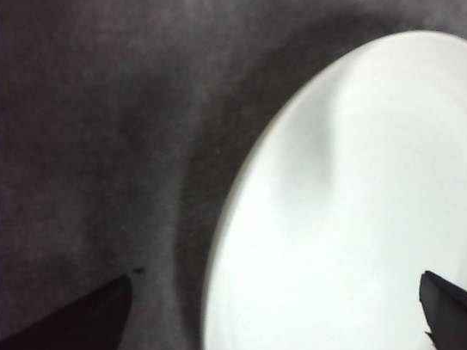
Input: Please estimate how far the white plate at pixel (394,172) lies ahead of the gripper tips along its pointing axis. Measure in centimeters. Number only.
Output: 7.6
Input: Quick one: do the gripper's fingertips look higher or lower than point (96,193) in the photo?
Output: lower
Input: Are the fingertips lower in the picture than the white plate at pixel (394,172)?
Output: yes
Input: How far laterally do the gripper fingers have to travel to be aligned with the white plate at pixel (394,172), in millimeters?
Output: right 56
